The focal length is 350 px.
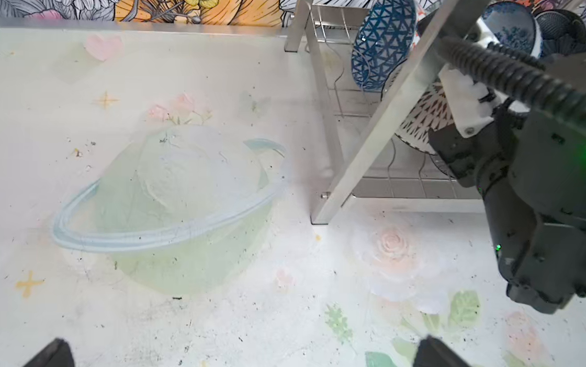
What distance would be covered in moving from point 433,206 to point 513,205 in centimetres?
20.0

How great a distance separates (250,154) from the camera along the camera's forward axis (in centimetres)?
43.6

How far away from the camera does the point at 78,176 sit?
1.208 feet

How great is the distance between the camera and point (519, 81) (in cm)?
16.6

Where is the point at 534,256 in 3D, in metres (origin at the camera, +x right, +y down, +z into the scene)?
(0.131, 0.037, 0.218)

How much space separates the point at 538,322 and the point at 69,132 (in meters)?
0.564

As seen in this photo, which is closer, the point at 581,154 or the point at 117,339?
the point at 581,154

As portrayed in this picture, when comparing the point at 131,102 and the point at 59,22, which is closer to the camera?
the point at 131,102

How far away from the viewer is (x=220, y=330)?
339mm

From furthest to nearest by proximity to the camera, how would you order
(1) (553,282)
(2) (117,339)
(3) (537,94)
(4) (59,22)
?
1. (4) (59,22)
2. (2) (117,339)
3. (1) (553,282)
4. (3) (537,94)

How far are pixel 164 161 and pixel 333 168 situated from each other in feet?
0.687

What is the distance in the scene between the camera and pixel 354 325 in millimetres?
374

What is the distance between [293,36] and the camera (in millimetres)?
501

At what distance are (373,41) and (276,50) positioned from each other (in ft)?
0.470

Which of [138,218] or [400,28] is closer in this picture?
[138,218]

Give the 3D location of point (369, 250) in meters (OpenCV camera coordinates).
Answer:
(0.081, 0.068, 0.416)

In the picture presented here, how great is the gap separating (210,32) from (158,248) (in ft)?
1.108

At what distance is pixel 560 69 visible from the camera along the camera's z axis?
17.9cm

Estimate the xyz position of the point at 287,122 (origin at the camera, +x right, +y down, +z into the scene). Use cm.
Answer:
(-1.1, -7.7, 47.2)

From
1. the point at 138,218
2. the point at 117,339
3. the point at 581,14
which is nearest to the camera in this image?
the point at 117,339

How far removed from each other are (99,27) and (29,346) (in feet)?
1.357

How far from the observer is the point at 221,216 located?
1.280 feet

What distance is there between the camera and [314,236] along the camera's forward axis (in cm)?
40.8
